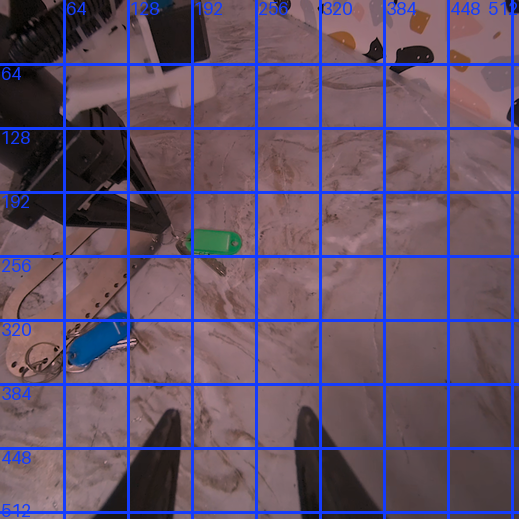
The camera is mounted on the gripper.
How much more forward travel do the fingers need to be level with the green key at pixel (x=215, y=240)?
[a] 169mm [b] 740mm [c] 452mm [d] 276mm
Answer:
a
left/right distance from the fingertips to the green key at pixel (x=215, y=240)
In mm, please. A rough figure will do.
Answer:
Left by 16mm
